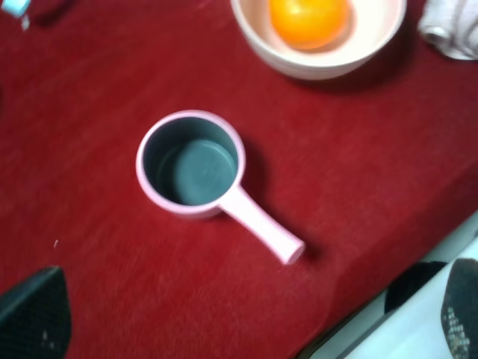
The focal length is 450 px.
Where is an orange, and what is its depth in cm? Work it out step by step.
Position in the image: (308, 24)
Endpoints: (272, 24), (346, 24)
Size in pixels = 346 - 272 = 74 px
Actual size ~ 6.8 cm
Distance = focal length * actual size / size in pixels = 450 * 6.8 / 74 = 41.4 cm
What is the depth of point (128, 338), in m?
0.386
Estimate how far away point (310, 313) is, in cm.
39.0
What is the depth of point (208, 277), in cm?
39.8
